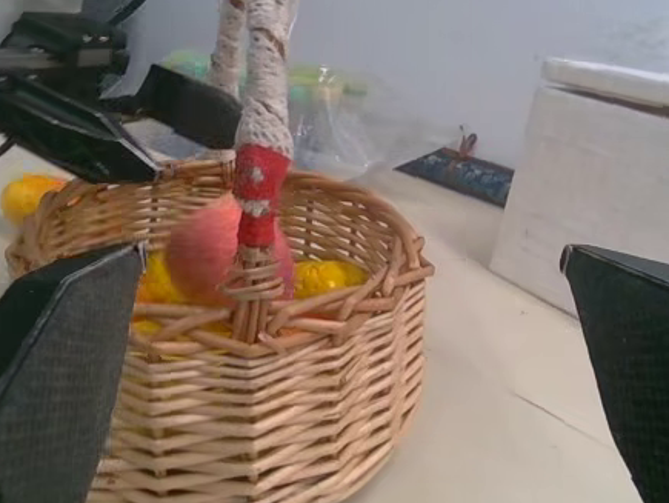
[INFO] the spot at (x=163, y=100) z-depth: 12.5 inches
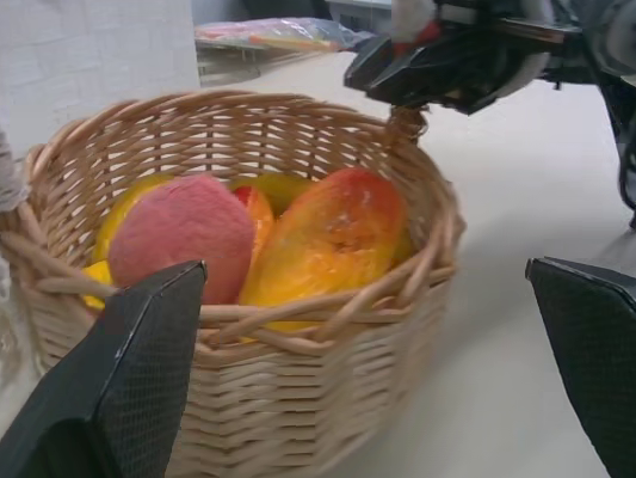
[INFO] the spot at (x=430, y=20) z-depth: 7.9 inches
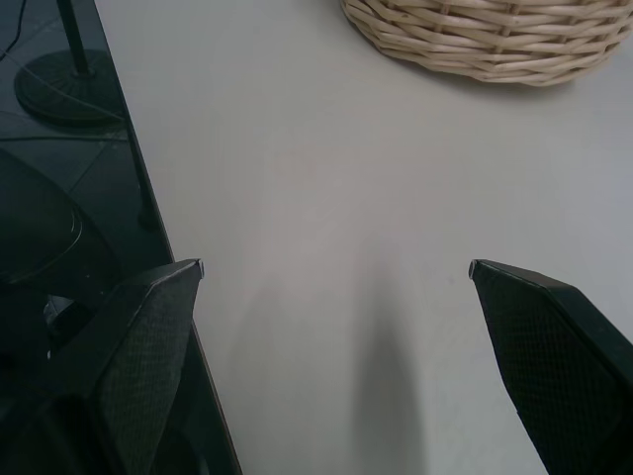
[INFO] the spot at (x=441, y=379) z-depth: 5.1 inches
